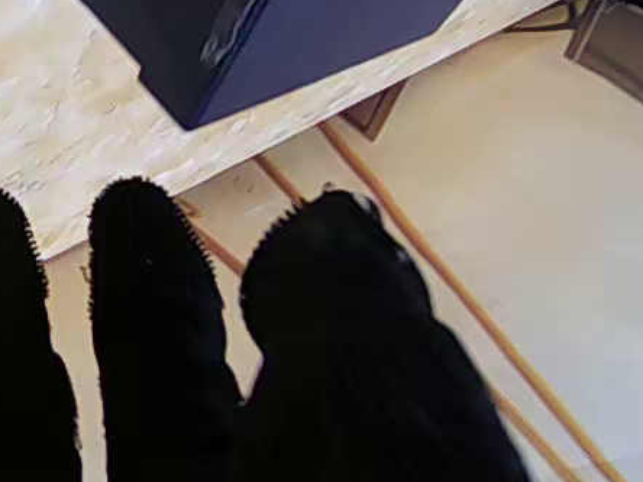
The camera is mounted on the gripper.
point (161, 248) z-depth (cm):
11
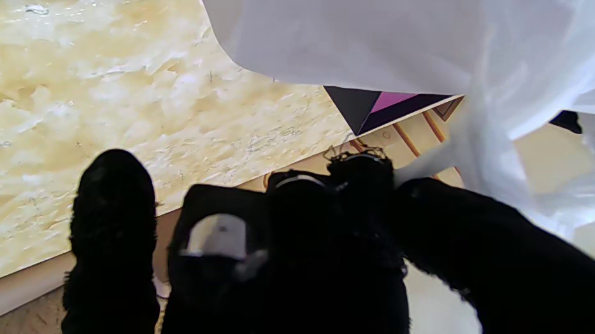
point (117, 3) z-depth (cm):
19
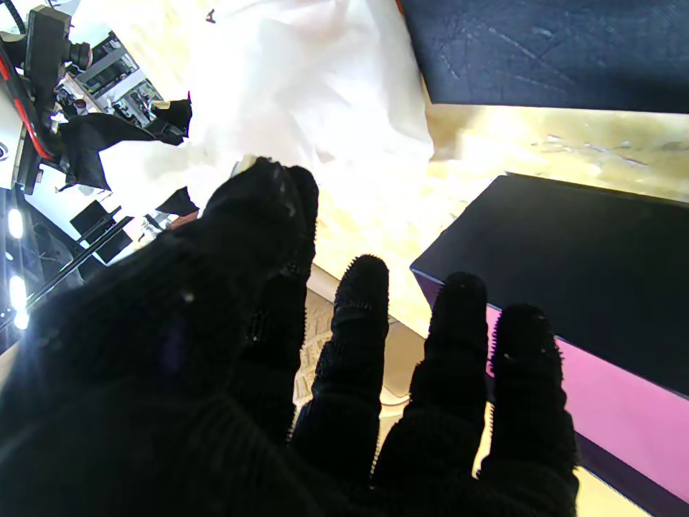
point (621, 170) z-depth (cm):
17
